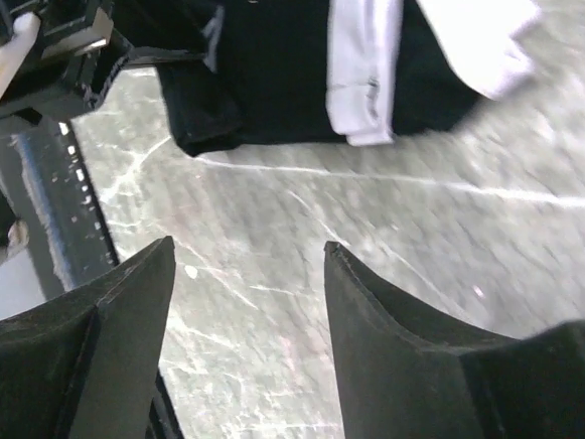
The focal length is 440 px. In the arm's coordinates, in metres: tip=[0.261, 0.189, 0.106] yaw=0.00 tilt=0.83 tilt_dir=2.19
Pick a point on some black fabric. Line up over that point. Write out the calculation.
Black fabric: at (257, 102)
Where the gripper would land: (353, 195)
Offset right in the image ≈ -0.050 m
Offset up in the image ≈ 0.047 m
Image right, in the arm's axes = (cos(yaw), sin(yaw)) = (cos(0.00), sin(0.00)) = (1.000, 0.000)
Image up, in the arm's axes = (-sin(yaw), cos(yaw)) = (0.000, 1.000)
Move = offset right × image right + offset up × image up = -0.050 × (1.000, 0.000) + 0.047 × (0.000, 1.000) = (-0.050, 0.047) m
Goal = tip + move = (0.261, 0.189) + (-0.050, 0.047) = (0.211, 0.236) m
Length of the move = √((-0.050)² + 0.047²) = 0.069 m
Lined up before the move (within 0.02 m)? 0.069 ≥ 0.02, so no
